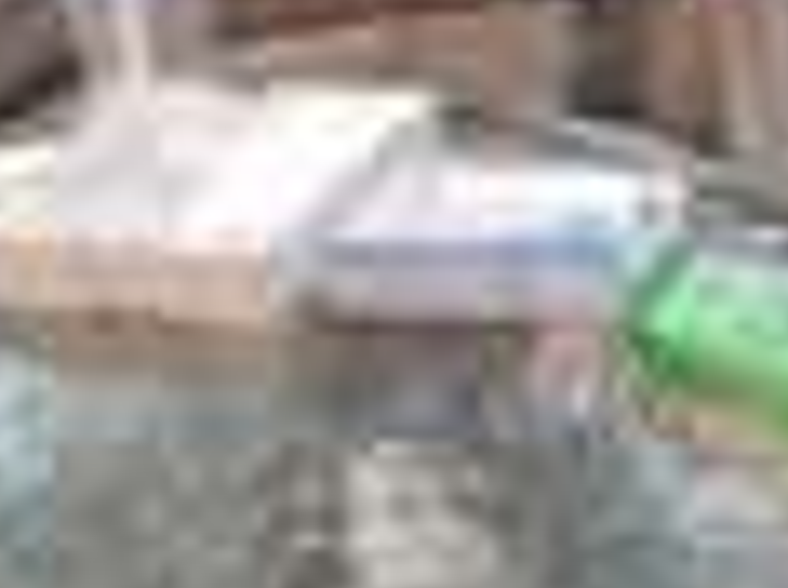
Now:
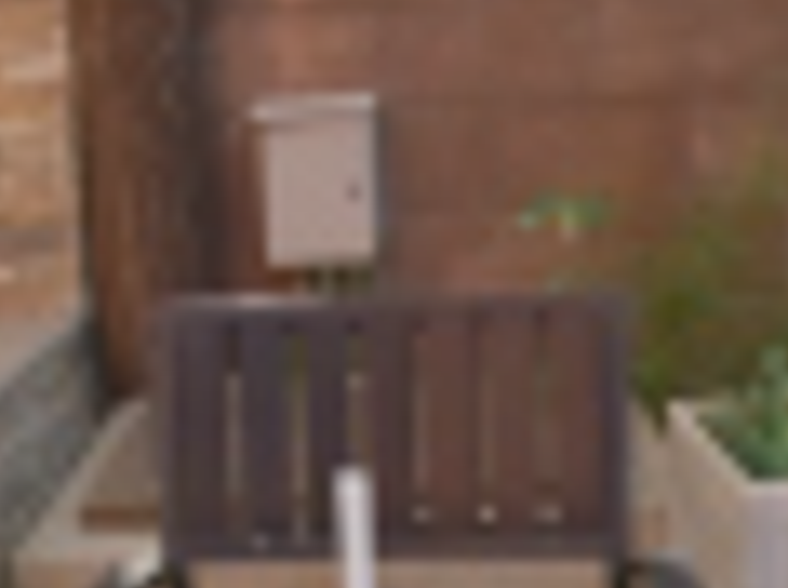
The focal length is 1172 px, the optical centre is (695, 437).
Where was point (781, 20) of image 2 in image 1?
out of view
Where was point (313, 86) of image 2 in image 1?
out of view
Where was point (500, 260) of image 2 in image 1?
out of view
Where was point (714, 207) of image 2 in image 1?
out of view
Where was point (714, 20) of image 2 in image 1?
out of view
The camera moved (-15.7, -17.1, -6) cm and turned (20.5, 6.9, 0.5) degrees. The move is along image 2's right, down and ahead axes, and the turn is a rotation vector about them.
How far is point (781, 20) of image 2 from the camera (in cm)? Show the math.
Same point in image 1: out of view, so can't triangulate
Depth ≈ 326.7 cm
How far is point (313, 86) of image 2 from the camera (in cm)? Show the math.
Same point in image 1: out of view, so can't triangulate
Depth ≈ 302.4 cm
